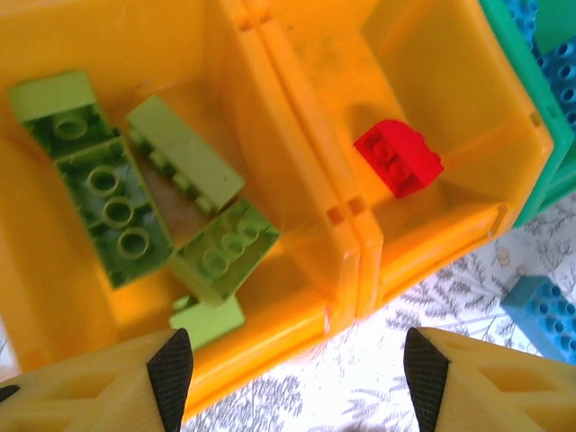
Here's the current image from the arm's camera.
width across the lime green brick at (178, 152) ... 1 in
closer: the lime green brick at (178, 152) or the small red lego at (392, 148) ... The lime green brick
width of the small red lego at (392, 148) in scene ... 2 in
